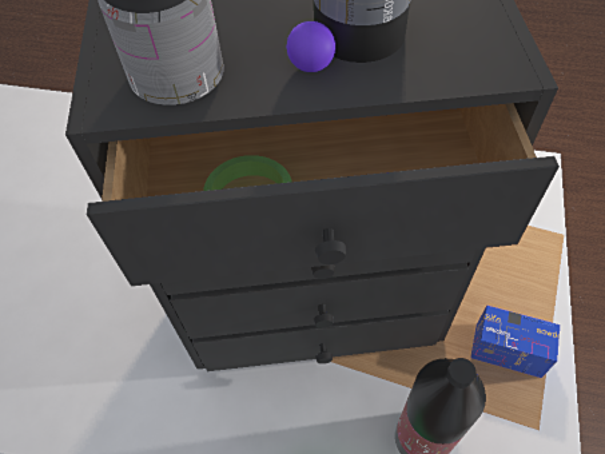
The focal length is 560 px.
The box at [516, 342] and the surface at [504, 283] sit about seventeen centimetres from each other.
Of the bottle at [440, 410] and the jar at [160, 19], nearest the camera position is the jar.
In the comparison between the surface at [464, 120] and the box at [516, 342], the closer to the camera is the surface at [464, 120].
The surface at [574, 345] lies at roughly one hundred seventy-three centimetres from the camera.
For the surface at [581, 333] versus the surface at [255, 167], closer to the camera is the surface at [255, 167].
